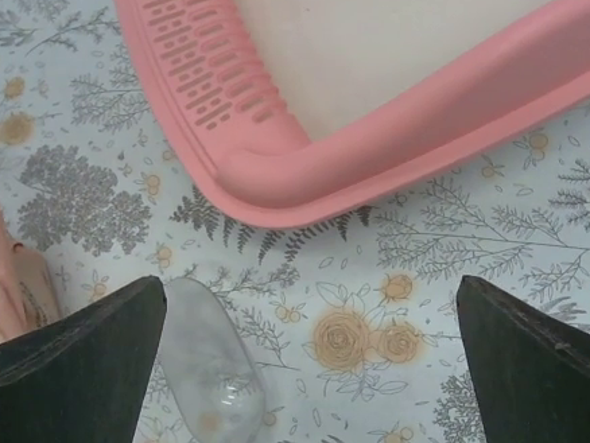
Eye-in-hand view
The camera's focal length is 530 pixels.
[request] quick q: the point at x=437, y=345 under 20 centimetres from the cam? True or false?
[reply] false
[request] quick q: the point at x=70, y=86 under 70 centimetres from the cam? True or false?
[reply] true
[request] quick q: the point at x=415, y=348 under 48 centimetres from the cam? True or false?
[reply] true
[request] quick q: the point at x=307, y=230 under 20 centimetres from the cam? True or false?
[reply] false
[request] quick q: the point at x=410, y=3 under 20 centimetres from the cam? True or false?
[reply] false
[request] quick q: the point at x=407, y=191 under 30 centimetres from the cam? True or false?
[reply] false
[request] Could you estimate how far the point at x=39, y=303 is from the camera in centimetres? Answer in a sentence.
[reply] From the viewpoint of this photo, the point at x=39, y=303 is 38.1 centimetres away.
